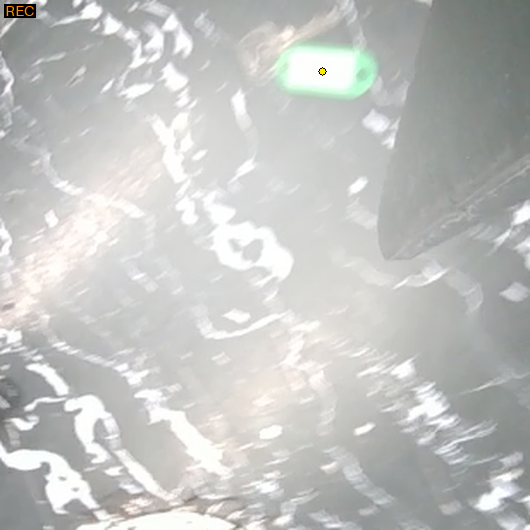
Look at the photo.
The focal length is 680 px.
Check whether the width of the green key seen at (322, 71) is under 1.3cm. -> no
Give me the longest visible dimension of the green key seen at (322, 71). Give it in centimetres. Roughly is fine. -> 5
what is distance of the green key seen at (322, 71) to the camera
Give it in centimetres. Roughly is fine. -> 34
